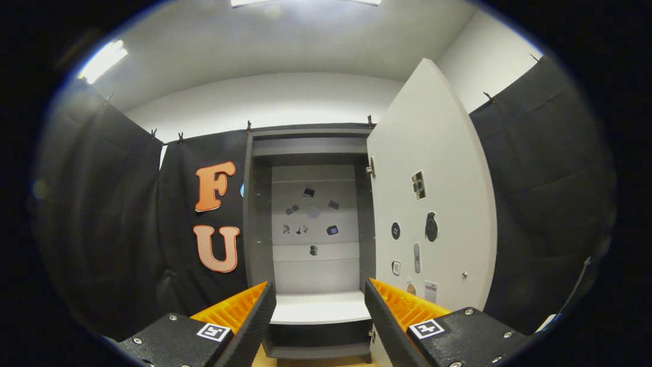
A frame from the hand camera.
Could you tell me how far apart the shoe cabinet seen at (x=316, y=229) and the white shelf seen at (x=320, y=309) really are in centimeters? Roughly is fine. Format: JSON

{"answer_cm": 34}

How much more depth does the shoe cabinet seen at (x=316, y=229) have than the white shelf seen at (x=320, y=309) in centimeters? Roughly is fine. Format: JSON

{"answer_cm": 23}

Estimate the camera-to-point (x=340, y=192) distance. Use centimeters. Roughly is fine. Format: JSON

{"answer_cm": 79}

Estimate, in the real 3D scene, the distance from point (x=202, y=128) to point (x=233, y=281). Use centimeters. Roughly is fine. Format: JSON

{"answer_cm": 122}

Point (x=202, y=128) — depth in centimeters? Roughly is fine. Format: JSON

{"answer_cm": 122}

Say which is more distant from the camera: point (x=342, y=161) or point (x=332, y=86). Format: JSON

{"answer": "point (x=332, y=86)"}

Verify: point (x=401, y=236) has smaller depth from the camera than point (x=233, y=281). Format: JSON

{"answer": true}

